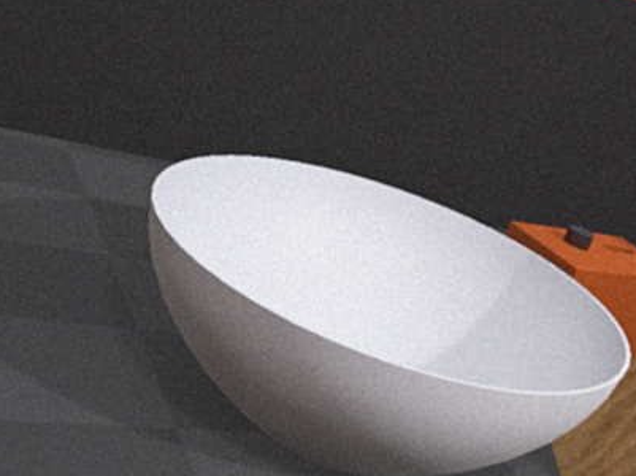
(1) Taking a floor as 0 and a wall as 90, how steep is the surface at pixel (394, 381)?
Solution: Roughly 83 degrees.
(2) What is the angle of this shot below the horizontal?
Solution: Roughly 19 degrees.
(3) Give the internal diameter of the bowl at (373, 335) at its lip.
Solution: Roughly 15.8cm.
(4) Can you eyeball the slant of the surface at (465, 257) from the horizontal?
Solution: Roughly 71 degrees.
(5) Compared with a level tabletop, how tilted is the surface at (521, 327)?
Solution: Roughly 60 degrees.
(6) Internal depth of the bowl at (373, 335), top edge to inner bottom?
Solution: Roughly 5.8cm.
